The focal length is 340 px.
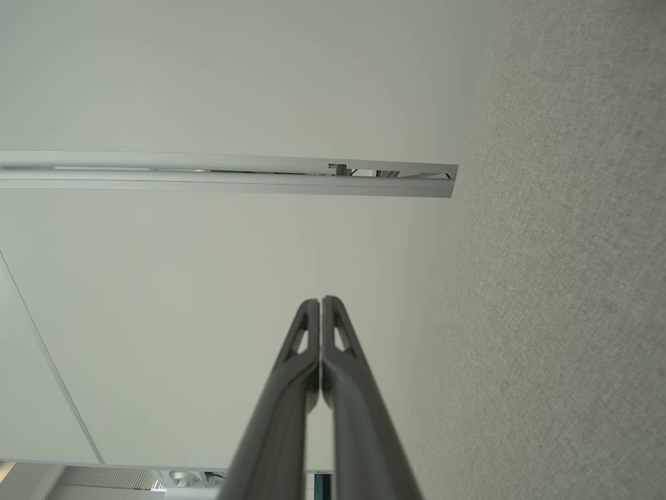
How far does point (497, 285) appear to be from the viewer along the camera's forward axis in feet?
0.851

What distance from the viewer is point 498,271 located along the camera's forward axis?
0.263 m

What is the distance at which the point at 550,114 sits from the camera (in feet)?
0.721

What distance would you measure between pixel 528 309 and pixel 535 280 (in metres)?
0.019

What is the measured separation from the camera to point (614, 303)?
161 millimetres

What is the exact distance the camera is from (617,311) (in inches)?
6.25

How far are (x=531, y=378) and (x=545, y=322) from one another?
38 millimetres

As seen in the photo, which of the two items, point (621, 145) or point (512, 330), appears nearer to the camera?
point (621, 145)

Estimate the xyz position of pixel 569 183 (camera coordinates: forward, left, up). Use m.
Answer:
(0.198, -0.132, 0.037)

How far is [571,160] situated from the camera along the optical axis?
0.198 metres

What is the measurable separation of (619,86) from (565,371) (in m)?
0.145

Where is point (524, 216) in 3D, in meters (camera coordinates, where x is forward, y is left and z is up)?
(0.240, -0.129, 0.023)

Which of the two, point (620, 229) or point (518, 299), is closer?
point (620, 229)

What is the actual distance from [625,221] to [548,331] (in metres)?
0.075

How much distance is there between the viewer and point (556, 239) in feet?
0.672

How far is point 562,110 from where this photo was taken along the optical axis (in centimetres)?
20.8
